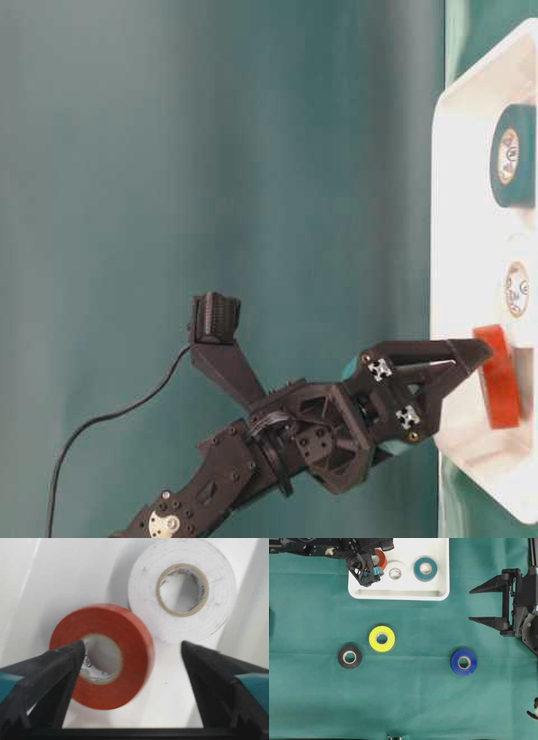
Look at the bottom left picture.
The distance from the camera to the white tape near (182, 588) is 0.20 m.
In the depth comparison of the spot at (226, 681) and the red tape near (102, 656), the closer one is the spot at (226, 681).
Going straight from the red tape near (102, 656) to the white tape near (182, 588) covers 0.08 m.
